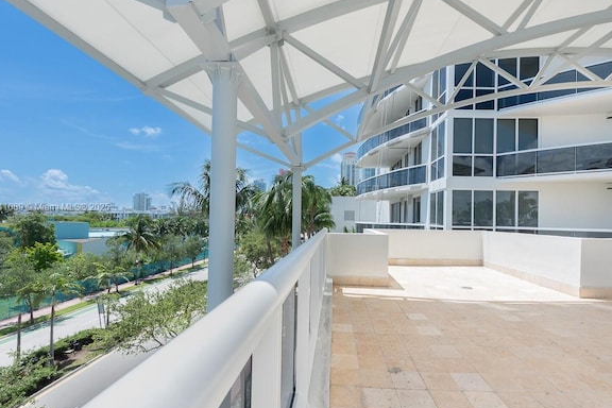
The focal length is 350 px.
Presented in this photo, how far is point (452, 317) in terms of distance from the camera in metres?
5.10

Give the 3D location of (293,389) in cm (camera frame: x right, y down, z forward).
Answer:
(-7, 109, 207)

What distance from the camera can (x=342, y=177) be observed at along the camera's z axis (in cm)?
6051

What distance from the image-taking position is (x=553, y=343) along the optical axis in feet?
13.2

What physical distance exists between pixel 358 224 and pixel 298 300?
73.8ft

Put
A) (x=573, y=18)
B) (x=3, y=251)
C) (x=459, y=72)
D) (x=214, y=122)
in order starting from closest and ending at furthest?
(x=214, y=122), (x=573, y=18), (x=459, y=72), (x=3, y=251)

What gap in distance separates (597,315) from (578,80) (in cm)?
904

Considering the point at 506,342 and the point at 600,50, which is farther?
the point at 600,50

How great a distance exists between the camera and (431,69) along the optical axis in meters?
4.49

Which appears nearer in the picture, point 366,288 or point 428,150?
point 366,288

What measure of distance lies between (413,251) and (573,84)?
5.31m

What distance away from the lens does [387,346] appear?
12.9 feet

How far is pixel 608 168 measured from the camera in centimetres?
1033

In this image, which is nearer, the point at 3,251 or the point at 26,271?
the point at 26,271

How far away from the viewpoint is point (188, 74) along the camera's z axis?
4066mm

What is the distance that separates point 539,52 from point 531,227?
22.5ft

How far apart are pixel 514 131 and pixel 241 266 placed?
1443 cm

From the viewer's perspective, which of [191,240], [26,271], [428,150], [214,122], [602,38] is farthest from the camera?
[191,240]

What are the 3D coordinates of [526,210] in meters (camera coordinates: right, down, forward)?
(7.55, 0.24, 11.95)

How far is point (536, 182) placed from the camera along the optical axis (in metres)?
11.8

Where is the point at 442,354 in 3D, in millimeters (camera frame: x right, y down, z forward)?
(1446, 1593, 3701)

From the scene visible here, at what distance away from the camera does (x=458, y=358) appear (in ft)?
11.8

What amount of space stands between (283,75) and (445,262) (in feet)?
24.1
